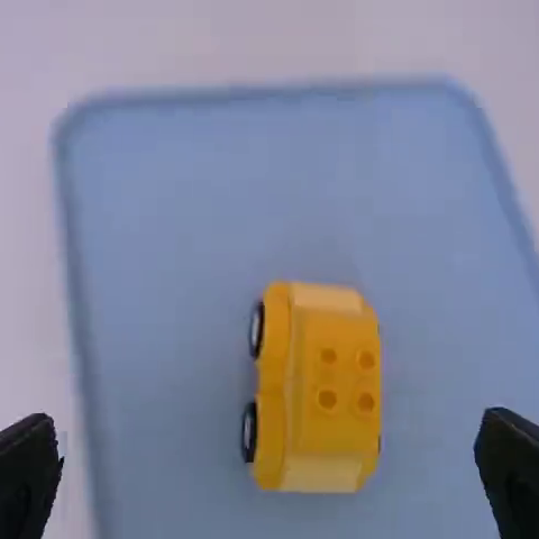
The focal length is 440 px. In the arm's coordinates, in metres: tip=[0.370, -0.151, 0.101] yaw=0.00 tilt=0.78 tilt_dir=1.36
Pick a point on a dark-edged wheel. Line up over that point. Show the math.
Dark-edged wheel: at (248, 437)
Going straight down, the gripper lands at: (216, 423)
Offset right in the image ≈ 0.013 m
Offset up in the image ≈ -0.006 m
Image right, in the arm's axes = (cos(yaw), sin(yaw)) = (cos(0.00), sin(0.00)) = (1.000, 0.000)
Image up, in the arm's axes = (-sin(yaw), cos(yaw)) = (0.000, 1.000)
Move = offset right · image right + offset up · image up = 0.013 · (1.000, 0.000) + (-0.006) · (0.000, 1.000) = (0.013, -0.006) m
Target = tip + move = (0.370, -0.151) + (0.013, -0.006) = (0.383, -0.157) m
Distance to move = √(0.013² + (-0.006)²) = 0.014 m
Lined up before the move (within 0.02 m)? 0.014 < 0.02, so yes
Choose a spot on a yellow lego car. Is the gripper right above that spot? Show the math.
Yellow lego car: at (311, 423)
Going straight down, the gripper lands at: (216, 423)
Offset right in the image ≈ 0.034 m
Offset up in the image ≈ 0.001 m
Image right, in the arm's axes = (cos(yaw), sin(yaw)) = (cos(0.00), sin(0.00)) = (1.000, 0.000)
Image up, in the arm's axes = (-sin(yaw), cos(yaw)) = (0.000, 1.000)
Move = offset right · image right + offset up · image up = 0.034 · (1.000, 0.000) + 0.001 · (0.000, 1.000) = (0.034, 0.001) m
Target = tip + move = (0.370, -0.151) + (0.034, 0.001) = (0.404, -0.150) m
Distance to move = √(0.034² + 0.001²) = 0.034 m
Lined up (within 0.02 m)? 0.034 ≥ 0.02, so no
